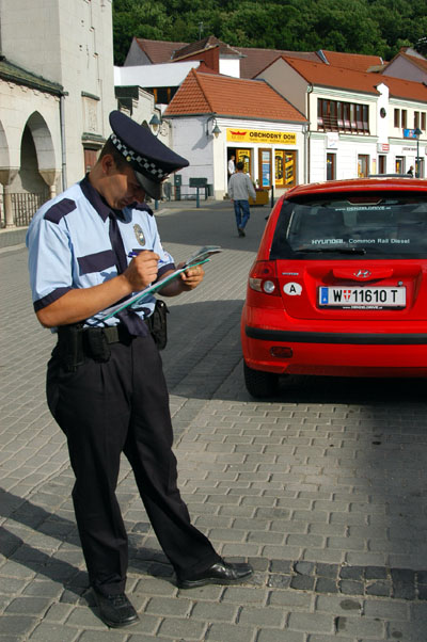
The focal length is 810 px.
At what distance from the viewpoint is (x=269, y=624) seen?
301cm

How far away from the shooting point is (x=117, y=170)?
284 cm

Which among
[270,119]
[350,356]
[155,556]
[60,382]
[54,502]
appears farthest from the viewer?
[270,119]

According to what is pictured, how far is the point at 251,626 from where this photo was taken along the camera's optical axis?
9.83 ft

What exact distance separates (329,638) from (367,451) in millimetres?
2094

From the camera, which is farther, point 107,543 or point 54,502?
point 54,502

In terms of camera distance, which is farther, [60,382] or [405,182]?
[405,182]

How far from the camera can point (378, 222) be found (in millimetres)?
5645

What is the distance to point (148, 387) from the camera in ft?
9.91

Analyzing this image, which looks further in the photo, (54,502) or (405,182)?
(405,182)

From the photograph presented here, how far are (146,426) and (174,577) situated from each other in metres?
0.76

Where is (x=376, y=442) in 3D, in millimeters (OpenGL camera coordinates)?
(1024, -762, -5082)

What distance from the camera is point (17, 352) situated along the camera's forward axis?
8148 mm

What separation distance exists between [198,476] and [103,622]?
1.57m

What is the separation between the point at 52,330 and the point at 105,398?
32cm

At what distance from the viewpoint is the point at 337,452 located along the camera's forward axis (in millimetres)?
4926

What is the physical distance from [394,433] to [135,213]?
2.86 meters

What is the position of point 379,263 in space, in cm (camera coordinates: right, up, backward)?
(112, 38, -543)

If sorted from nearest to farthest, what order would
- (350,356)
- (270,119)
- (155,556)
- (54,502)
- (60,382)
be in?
(60,382)
(155,556)
(54,502)
(350,356)
(270,119)

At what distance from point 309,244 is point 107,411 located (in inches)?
120

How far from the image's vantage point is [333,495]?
4.24 metres

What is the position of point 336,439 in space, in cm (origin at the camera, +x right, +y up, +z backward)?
(79, -76, -516)

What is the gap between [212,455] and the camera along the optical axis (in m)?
4.91
